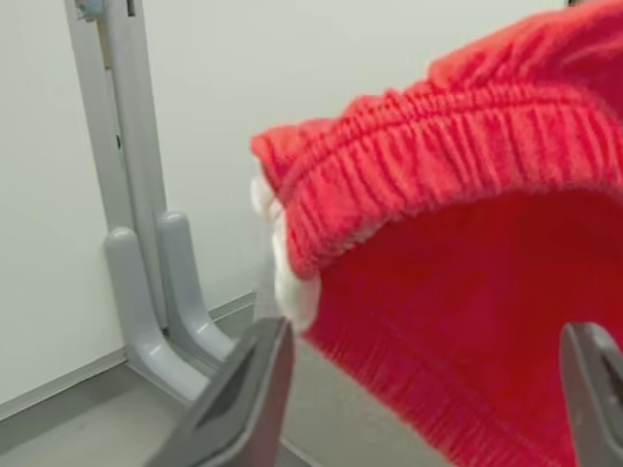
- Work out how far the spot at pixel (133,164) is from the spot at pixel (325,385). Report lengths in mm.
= 378
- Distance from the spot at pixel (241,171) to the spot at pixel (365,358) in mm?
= 772
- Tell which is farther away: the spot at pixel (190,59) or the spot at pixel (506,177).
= spot at pixel (190,59)
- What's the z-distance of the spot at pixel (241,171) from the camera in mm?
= 902
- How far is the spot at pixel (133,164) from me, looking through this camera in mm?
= 803
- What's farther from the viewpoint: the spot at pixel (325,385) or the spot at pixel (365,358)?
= spot at pixel (325,385)
